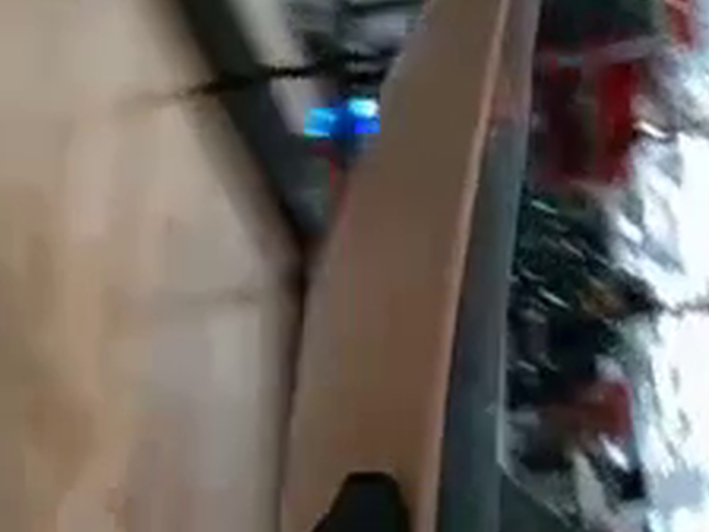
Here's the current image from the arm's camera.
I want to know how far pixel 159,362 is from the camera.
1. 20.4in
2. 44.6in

1

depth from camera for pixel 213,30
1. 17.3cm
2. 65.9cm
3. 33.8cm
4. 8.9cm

2

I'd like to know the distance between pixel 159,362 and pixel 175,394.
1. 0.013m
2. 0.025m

2

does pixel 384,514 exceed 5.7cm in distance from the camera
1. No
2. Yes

2

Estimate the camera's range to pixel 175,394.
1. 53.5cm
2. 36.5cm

1

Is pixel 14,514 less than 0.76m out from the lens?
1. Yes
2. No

1

